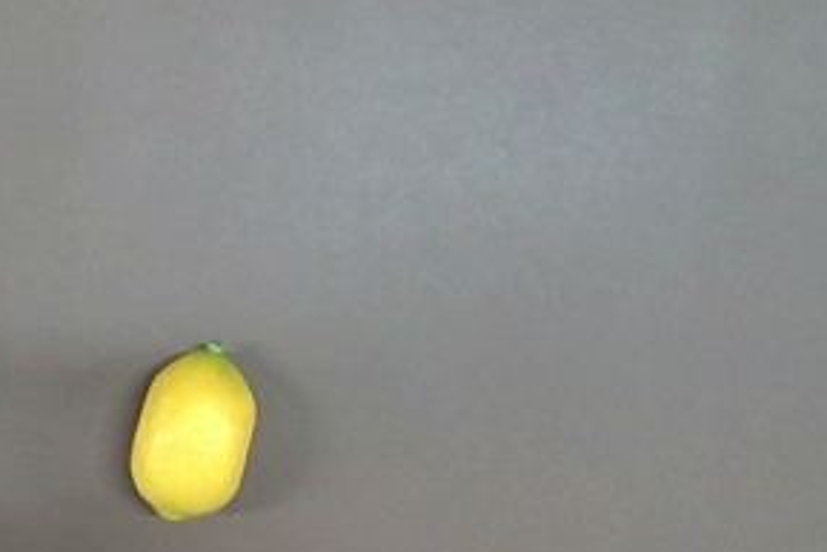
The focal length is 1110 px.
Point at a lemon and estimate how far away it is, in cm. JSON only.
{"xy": [193, 433], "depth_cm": 54.3}
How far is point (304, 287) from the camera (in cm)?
59.5
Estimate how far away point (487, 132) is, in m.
0.582
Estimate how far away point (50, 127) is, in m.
0.584
